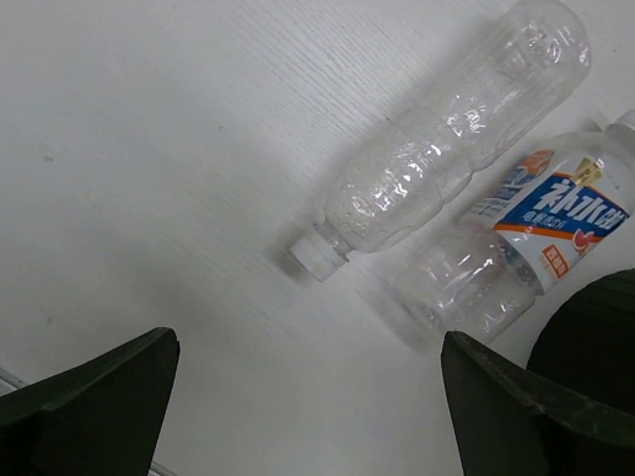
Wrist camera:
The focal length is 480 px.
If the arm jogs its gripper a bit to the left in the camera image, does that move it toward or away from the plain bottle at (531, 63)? away from
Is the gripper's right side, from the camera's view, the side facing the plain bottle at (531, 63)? yes
